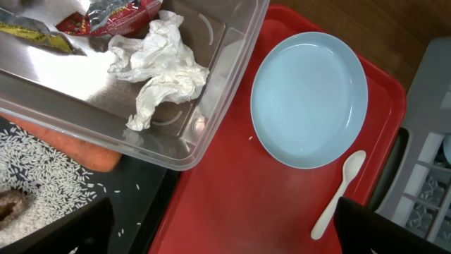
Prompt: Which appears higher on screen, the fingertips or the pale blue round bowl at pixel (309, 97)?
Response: the pale blue round bowl at pixel (309, 97)

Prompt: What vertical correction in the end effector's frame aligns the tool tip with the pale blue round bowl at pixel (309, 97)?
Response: 0.03m down

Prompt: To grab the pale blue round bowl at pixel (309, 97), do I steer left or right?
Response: right

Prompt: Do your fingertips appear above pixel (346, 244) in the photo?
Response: yes

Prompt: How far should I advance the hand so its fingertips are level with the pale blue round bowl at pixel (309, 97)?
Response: 0.24m

